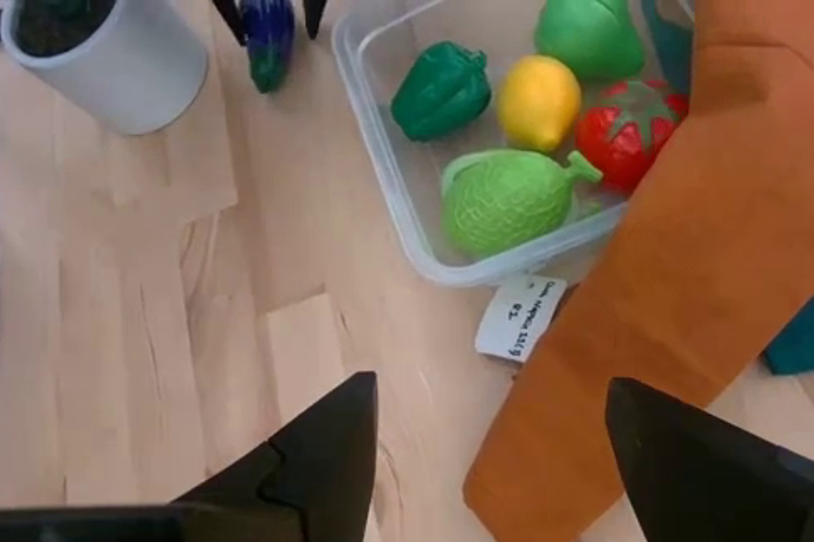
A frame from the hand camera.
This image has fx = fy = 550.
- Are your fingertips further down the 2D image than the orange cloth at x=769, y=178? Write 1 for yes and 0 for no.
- 1.
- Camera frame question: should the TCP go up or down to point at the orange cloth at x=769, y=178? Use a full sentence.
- In image space, the end effector points at the orange cloth at x=769, y=178 after moving up.
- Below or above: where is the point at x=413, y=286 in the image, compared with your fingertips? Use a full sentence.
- The point at x=413, y=286 appears above the fingertips in the image.
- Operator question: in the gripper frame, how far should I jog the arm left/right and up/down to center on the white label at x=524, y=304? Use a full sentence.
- Aligning the claw with the white label at x=524, y=304 in the tool frame takes 0.035 m to the right and 0.040 m down.
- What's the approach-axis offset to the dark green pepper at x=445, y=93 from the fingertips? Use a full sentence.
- Measured along the approach axis, the fingertips are short of the dark green pepper at x=445, y=93 by 0.210 m.
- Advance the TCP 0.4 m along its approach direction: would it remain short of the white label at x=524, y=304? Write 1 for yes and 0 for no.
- 0
